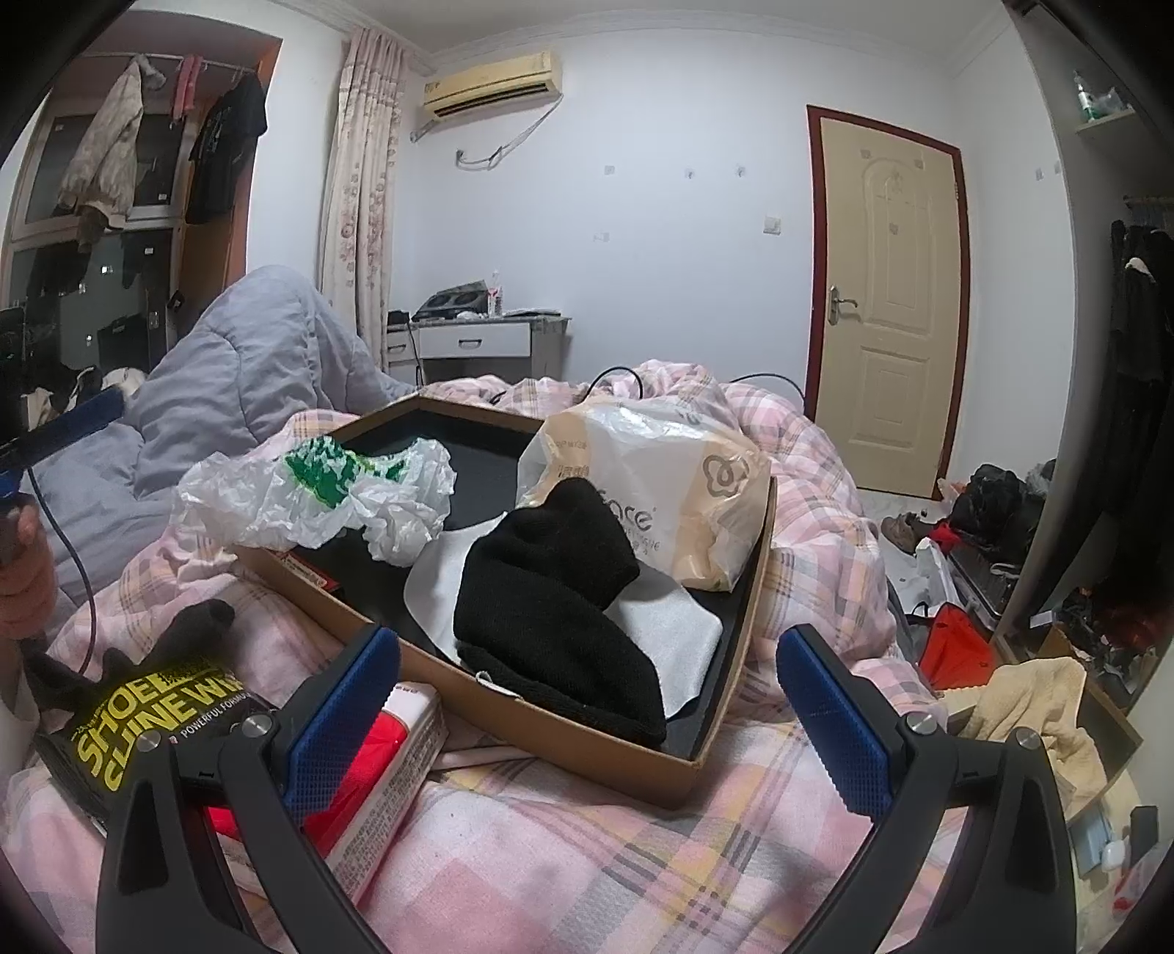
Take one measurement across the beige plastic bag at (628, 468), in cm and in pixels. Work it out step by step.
Actual size ~ 14.1 cm
Opposite edges: (541, 426), (760, 532)
Apparent size = sqrt((760 - 541)**2 + (532 - 426)**2) = 243 px
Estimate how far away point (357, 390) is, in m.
0.799
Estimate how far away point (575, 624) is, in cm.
17.6
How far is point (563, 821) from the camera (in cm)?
10.7
